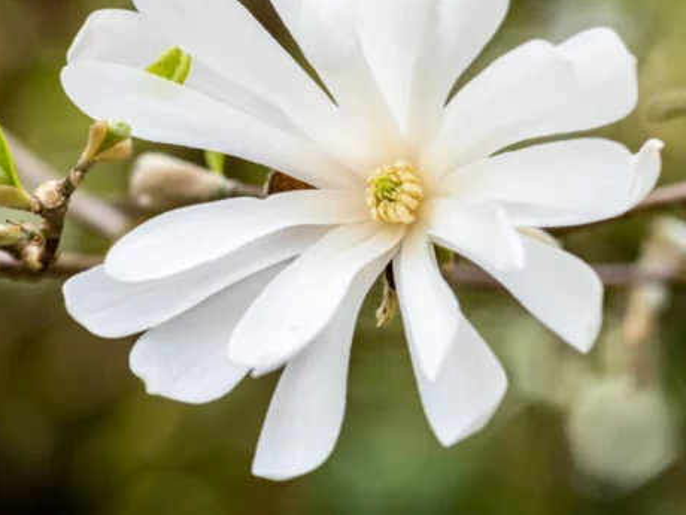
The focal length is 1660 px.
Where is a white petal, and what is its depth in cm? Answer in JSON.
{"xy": [193, 121], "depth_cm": 26.7}
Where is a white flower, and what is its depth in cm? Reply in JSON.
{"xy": [358, 178], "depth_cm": 27.8}
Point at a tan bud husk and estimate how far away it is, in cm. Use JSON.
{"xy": [172, 182], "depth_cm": 30.4}
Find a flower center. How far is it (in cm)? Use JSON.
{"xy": [394, 193], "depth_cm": 26.9}
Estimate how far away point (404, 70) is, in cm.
26.2
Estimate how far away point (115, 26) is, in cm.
26.7
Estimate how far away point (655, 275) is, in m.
0.366
